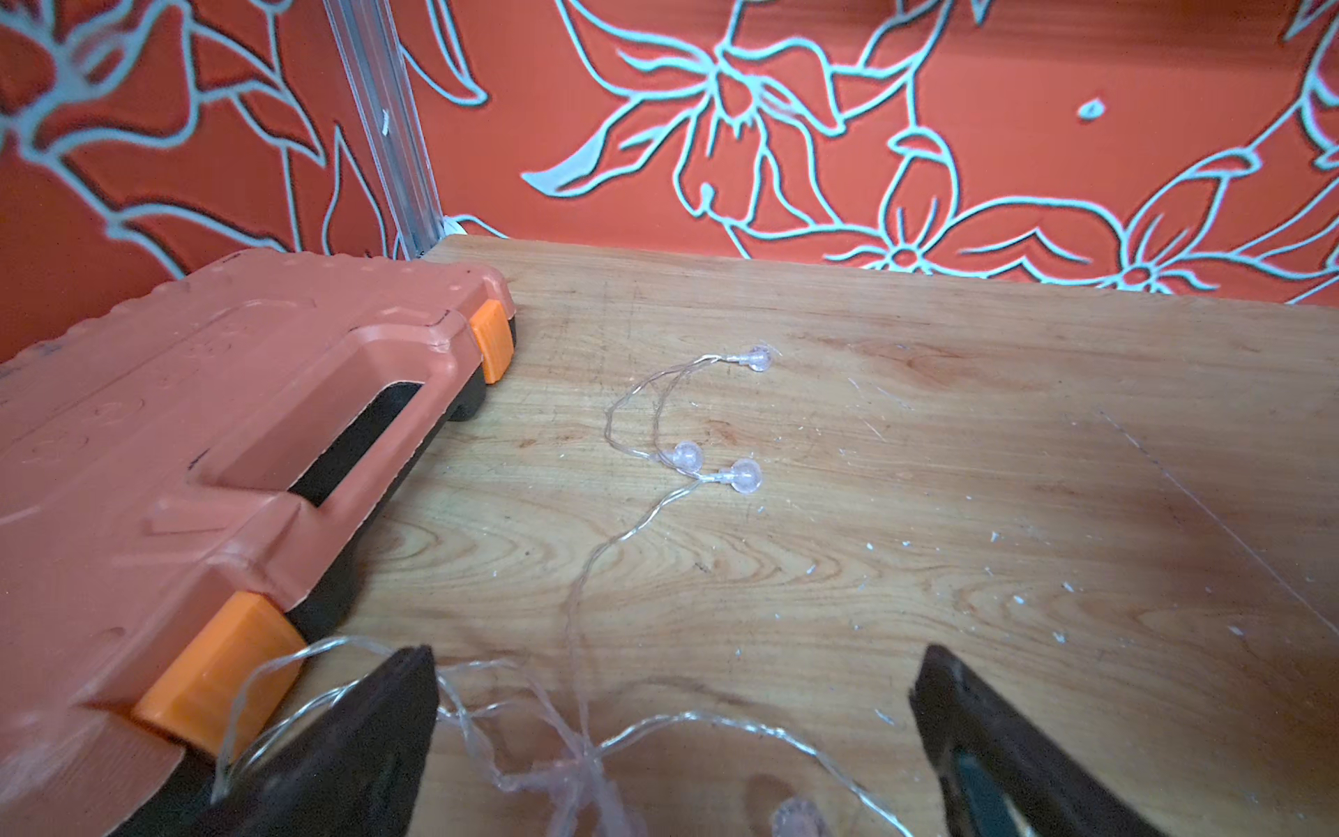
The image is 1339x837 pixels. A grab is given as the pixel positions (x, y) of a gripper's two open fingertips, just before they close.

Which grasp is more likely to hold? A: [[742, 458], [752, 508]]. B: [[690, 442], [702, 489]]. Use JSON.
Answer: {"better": "A", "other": "blocked"}

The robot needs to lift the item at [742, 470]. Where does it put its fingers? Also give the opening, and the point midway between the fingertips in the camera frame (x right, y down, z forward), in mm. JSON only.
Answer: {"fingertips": [[721, 458], [729, 508]], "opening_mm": 34, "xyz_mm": [25, 38, 248]}

